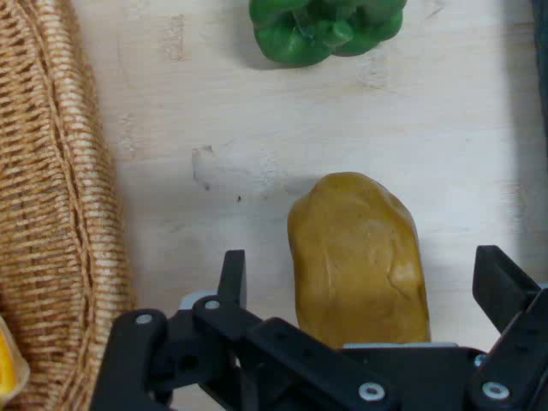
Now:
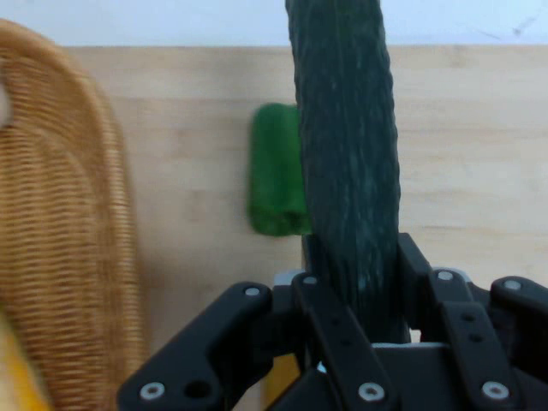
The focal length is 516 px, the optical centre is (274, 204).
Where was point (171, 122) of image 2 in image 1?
out of view
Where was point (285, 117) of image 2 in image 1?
out of view
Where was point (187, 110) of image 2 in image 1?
out of view
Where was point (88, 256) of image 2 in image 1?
[37, 121]
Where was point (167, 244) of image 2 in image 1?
[146, 96]
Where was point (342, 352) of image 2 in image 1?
on the gripper
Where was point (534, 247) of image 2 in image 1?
out of view
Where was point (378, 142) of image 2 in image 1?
out of view
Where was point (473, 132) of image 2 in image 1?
out of view
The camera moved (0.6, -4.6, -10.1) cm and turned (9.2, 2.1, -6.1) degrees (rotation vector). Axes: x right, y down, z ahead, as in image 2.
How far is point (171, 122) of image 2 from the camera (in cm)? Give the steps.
In image 1: out of view, so can't triangulate
Depth by eye ≈ 38.3 cm
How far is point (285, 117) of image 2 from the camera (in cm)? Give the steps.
In image 1: out of view, so can't triangulate
Depth by eye ≈ 31.5 cm
